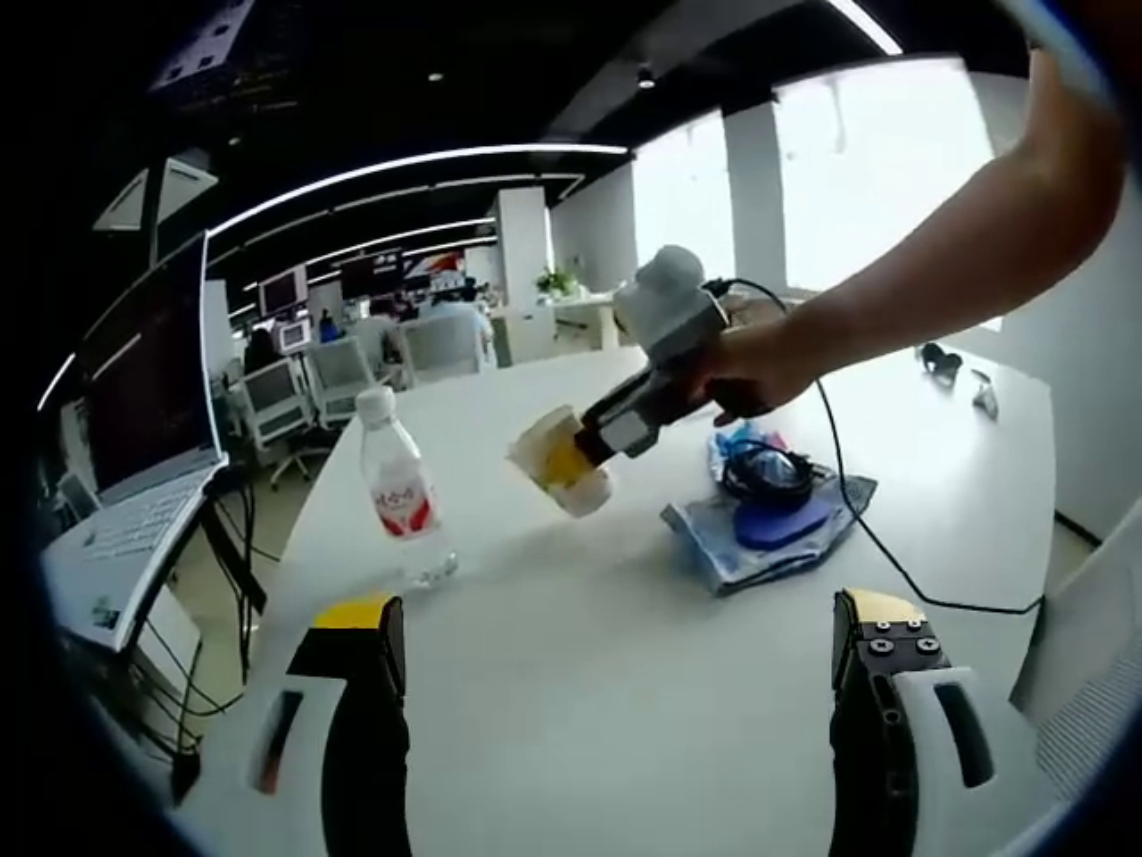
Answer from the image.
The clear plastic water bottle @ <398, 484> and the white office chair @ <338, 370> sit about two hundred thirty-eight centimetres from each other.
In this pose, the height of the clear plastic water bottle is seventeen centimetres.
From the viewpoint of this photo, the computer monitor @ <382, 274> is two hundred sixty-six centimetres away.
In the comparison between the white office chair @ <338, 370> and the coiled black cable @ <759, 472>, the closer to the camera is the coiled black cable.
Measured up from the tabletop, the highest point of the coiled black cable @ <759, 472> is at four centimetres.
